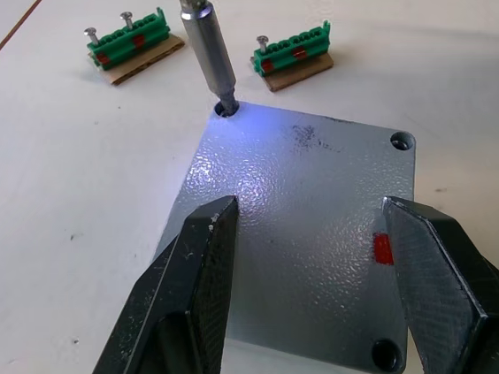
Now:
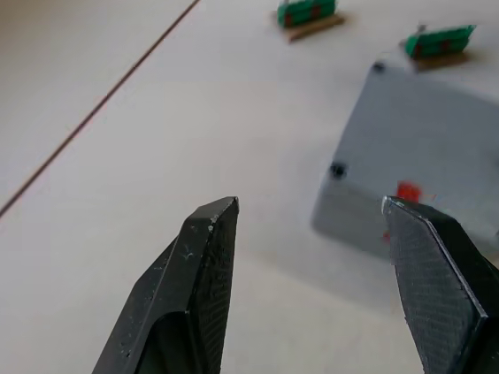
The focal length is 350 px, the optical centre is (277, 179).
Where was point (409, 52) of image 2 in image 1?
[258, 71]
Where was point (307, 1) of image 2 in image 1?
[123, 34]
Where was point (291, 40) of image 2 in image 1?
[116, 82]
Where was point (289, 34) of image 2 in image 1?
[112, 75]
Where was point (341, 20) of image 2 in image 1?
[181, 44]
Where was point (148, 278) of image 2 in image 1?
on the gripper
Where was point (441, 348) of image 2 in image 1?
on the gripper
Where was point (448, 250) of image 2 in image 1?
on the gripper
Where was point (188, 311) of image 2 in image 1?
on the gripper
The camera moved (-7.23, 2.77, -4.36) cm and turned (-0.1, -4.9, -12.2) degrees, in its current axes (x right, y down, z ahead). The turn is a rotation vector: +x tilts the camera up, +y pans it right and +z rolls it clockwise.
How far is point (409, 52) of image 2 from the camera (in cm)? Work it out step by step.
Same point in image 1: (258, 71)
Lens distortion: small
Without the rotation = (258, 71) rotated by (0.1, 4.9, 12.2) degrees = (311, 72)
Parallax in x = 311 − 409 = -98 px
Pixels from centre = 311 − 277 = 34 px
Depth = (focal length × move right − pixels from centre × move ahead) ÷ parallax = (350 × (-7.23) − 34 × (-4.36)) ÷ (-98) = (-2530.5 − (-148.24)) ÷ (-98) = -2382.26 ÷ (-98) = 24.3 cm
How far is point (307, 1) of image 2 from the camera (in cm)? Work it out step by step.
Same point in image 1: (123, 34)
Lens distortion: small
Without the rotation = (123, 34) rotated by (0.1, 4.9, 12.2) degrees = (190, 12)
Parallax in x = 190 − 307 = -117 px
Pixels from centre = 190 − 277 = -87 px
Depth = (focal length × move right − pixels from centre × move ahead) ÷ parallax = (350 × (-7.23) − (-87) × (-4.36)) ÷ (-117) = (-2530.5 − 379.32) ÷ (-117) = -2909.82 ÷ (-117) = 24.9 cm
